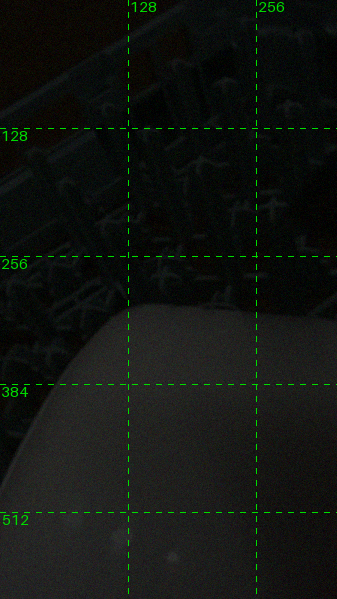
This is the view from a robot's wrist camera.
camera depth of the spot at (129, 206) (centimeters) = 35.9
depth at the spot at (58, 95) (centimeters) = 34.0
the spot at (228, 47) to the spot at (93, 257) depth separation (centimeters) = 5.7
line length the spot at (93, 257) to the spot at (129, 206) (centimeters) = 5.3
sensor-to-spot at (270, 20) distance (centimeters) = 37.3
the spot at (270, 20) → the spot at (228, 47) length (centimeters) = 3.1
